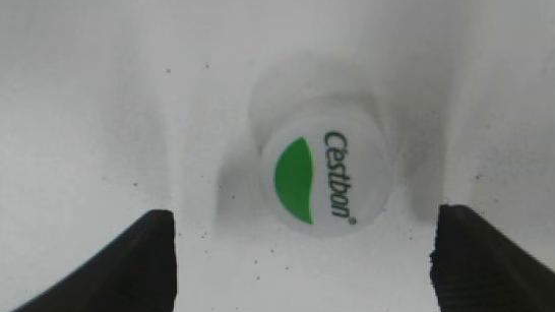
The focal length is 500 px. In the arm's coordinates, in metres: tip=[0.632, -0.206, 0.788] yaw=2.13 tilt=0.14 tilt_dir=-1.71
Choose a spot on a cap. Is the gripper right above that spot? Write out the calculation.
Cap: at (323, 182)
Going straight down, the gripper lands at: (306, 243)
Error right in the image ≈ 0.005 m
Error up in the image ≈ 0.023 m
Image right, in the arm's axes = (cos(yaw), sin(yaw)) = (cos(2.13), sin(2.13)) = (-0.531, 0.848)
Image up, in the arm's axes = (-sin(yaw), cos(yaw)) = (-0.848, -0.531)
Move = error right × image right + error up × image up = 0.005 × (-0.531, 0.848) + 0.023 × (-0.848, -0.531) = (-0.022, -0.008) m
New position = tip + move = (0.632, -0.206) + (-0.022, -0.008) = (0.610, -0.214) m
Distance to move = √((-0.022)² + (-0.008)²) = 0.023 m
Lined up (within 0.02 m)? 0.023 ≥ 0.02, so no
